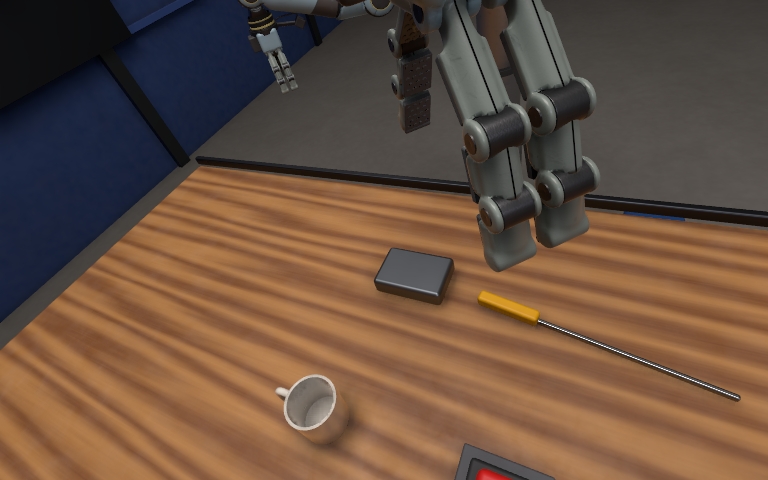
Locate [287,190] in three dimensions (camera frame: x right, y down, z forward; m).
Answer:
(-0.256, -0.131, 1.018)

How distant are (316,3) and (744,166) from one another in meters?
2.101

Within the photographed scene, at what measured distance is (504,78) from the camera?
963 millimetres

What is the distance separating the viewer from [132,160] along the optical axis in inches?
109.09

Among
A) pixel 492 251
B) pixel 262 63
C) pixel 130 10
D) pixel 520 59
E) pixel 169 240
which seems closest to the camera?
pixel 520 59

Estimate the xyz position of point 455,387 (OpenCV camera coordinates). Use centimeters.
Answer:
(10.7, 22.1, 57.5)

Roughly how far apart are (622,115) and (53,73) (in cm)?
333.4

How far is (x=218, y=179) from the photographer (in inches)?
44.61

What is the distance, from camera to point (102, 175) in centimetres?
261.2

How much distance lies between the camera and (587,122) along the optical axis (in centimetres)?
232.6

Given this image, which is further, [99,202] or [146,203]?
[146,203]

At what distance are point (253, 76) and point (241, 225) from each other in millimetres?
3191

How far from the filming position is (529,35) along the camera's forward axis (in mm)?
132

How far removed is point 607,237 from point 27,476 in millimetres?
1065

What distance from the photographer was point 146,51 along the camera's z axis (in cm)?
273.7

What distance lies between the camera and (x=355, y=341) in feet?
2.181

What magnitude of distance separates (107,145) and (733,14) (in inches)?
179.21

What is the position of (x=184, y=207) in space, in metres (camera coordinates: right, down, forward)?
(-0.556, -0.091, 1.071)

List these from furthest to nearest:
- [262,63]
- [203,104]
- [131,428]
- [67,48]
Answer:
[262,63], [203,104], [67,48], [131,428]

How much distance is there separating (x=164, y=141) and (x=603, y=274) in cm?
313.2

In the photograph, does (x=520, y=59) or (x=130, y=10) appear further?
(x=130, y=10)

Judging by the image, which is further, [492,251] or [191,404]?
[191,404]

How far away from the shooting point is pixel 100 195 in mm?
2620
